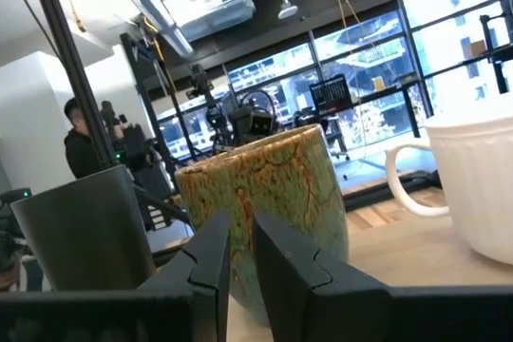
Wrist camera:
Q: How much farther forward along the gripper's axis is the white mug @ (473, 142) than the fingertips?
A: 70 millimeters
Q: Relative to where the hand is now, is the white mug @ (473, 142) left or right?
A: Right
